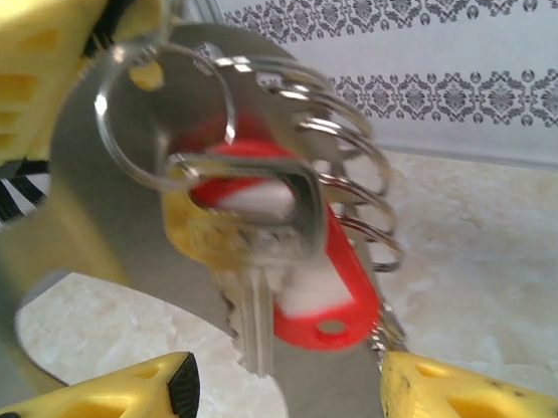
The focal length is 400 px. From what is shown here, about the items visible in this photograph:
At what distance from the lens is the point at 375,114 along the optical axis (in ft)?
2.112

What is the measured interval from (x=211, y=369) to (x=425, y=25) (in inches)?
19.02

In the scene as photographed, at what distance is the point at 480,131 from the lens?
532 millimetres

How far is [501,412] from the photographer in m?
0.067

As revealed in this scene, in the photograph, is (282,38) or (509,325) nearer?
(509,325)

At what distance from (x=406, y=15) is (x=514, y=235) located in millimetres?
311

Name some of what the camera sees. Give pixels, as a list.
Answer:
- red plastic tag (322,283)
- silver shaft (251,319)
- keyring (96,218)
- round ring (166,113)

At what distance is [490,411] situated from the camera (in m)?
0.069

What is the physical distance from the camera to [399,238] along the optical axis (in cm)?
45.1

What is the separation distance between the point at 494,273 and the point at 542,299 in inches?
1.86

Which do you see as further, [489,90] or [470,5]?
[489,90]

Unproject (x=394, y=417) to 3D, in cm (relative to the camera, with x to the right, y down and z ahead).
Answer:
(2.4, 4.4, 8.1)

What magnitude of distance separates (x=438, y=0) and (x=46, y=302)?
2.245 ft

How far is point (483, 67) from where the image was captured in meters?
0.483

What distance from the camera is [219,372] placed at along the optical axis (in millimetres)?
386

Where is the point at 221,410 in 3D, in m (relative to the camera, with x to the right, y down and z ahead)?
(-0.052, 0.182, 0.350)

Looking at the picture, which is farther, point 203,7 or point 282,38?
point 203,7

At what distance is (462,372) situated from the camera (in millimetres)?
76
